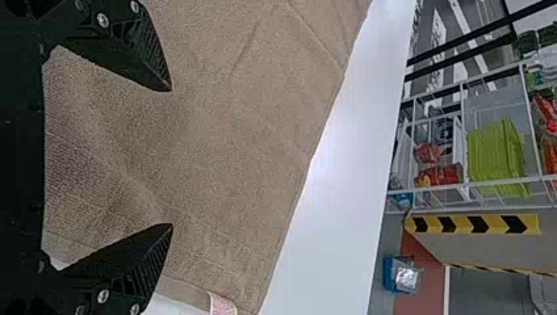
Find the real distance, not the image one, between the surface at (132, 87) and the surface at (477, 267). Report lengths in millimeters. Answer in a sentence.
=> The distance from the surface at (132, 87) to the surface at (477, 267) is 2975mm.
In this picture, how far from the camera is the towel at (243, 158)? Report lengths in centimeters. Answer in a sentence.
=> The camera is separated from the towel at (243, 158) by 32cm.
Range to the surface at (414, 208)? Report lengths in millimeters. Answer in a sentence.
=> Measured from the camera, the surface at (414, 208) is 1760mm away.
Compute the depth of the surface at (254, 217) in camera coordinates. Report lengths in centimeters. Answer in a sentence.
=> The distance from the camera to the surface at (254, 217) is 31cm.
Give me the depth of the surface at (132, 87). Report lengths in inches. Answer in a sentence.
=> In this image, the depth of the surface at (132, 87) is roughly 10in.
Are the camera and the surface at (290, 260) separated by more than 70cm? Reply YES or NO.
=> NO
